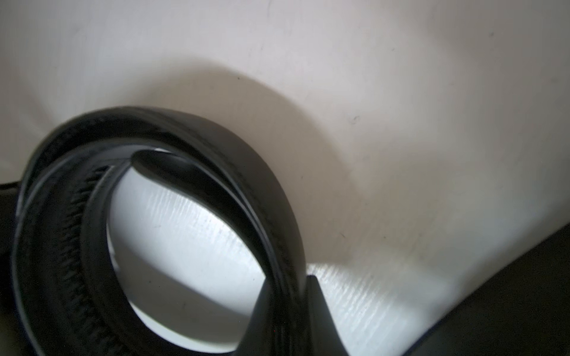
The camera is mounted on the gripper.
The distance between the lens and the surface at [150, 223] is 4.5 in.
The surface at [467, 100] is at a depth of 3.5 in.
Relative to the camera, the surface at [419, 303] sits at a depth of 4.3 in.
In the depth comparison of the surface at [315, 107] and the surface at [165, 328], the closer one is the surface at [315, 107].
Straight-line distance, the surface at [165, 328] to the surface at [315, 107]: 6.2 in.
